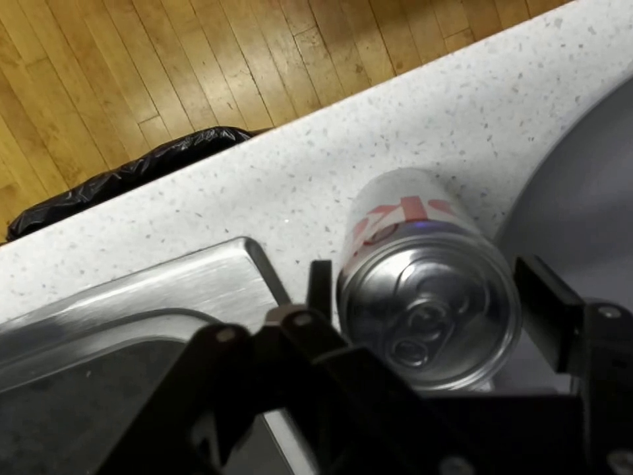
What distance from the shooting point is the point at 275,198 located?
24.2 cm

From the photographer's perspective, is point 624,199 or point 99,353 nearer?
point 624,199

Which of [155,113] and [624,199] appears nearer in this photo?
[624,199]

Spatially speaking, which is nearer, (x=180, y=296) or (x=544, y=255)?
(x=544, y=255)

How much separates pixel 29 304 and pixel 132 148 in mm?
970

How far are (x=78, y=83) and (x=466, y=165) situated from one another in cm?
115.1

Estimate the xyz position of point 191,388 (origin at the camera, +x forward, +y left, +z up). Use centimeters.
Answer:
(9.8, 2.5, -3.0)

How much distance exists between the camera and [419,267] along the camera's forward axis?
0.141 metres

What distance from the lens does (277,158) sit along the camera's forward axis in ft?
0.774

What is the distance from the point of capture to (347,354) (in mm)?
97

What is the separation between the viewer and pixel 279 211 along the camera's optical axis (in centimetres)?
24.4

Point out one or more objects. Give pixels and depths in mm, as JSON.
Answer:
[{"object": "black-lined bin", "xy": [135, 174], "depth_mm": 607}]

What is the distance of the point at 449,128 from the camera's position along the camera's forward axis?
0.731 ft

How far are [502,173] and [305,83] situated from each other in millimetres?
919

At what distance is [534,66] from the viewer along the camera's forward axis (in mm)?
211

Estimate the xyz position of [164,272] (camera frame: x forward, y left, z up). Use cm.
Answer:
(25.9, 8.0, -1.8)

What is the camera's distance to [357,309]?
0.483 feet

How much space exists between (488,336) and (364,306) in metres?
0.040
